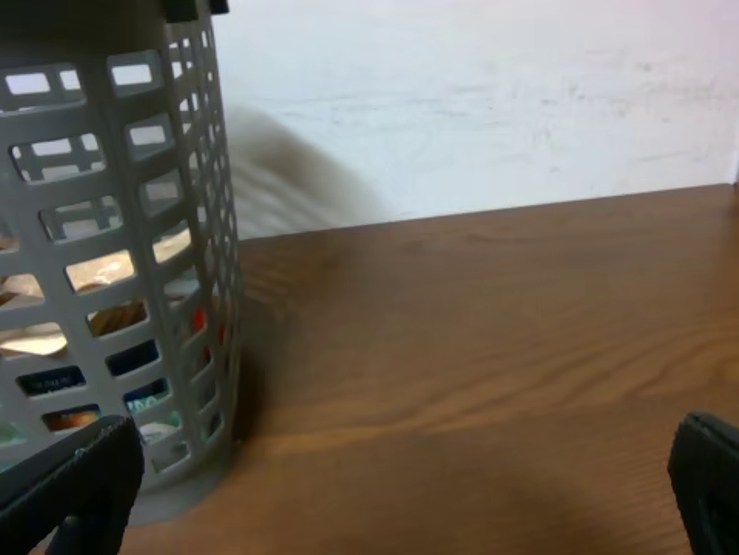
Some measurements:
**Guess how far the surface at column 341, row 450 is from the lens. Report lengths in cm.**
32.4

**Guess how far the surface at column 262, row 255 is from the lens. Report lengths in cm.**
59.3

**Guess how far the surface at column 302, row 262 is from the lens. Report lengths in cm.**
56.3

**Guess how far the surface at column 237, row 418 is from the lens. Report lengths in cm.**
36.1

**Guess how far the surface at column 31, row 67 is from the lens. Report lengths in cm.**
16.2

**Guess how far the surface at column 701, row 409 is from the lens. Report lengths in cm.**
31.6

